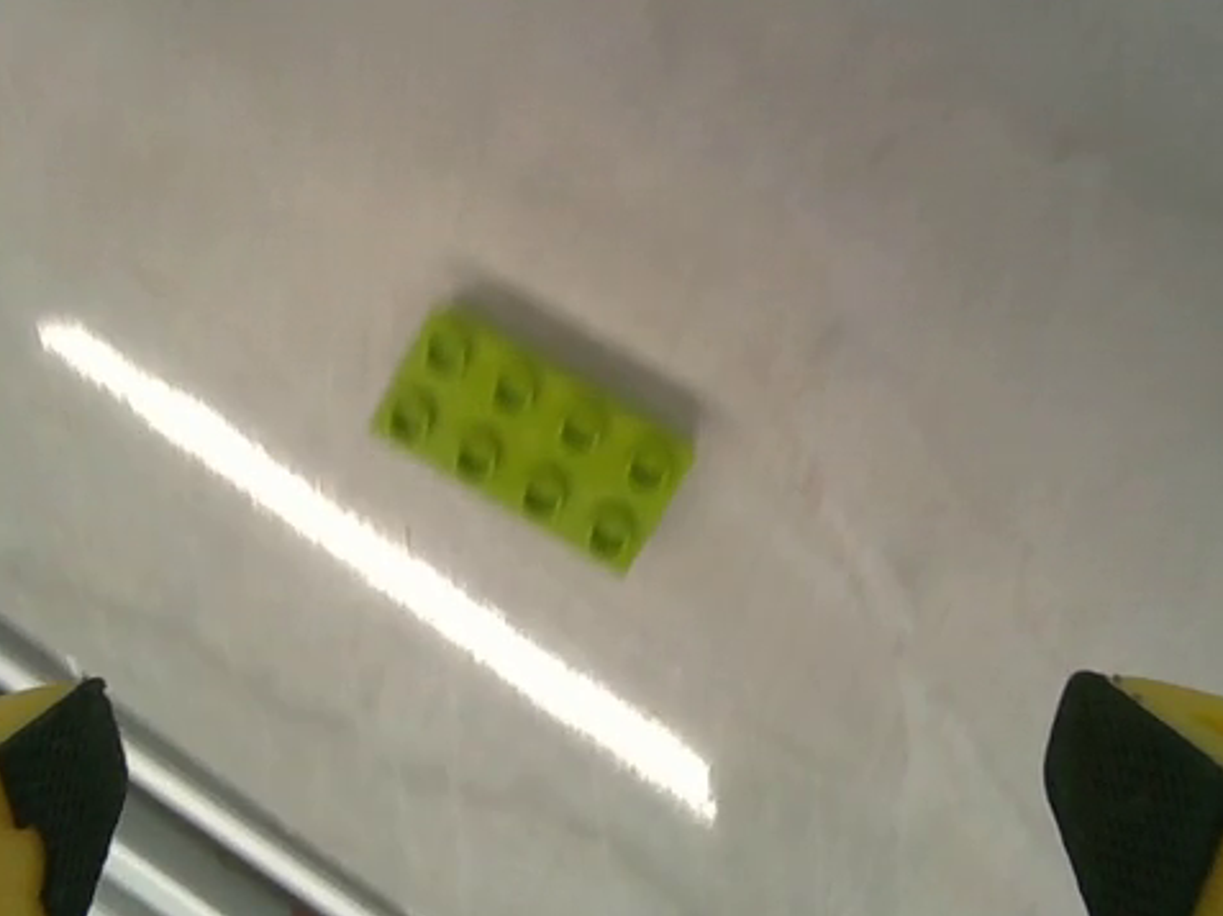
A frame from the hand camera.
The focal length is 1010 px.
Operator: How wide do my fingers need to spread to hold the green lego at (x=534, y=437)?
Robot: Close to 3.2 centimetres.
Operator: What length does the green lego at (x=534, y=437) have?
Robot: About 6.3 centimetres, I think.
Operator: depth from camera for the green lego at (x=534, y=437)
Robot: That's 21.2 centimetres.
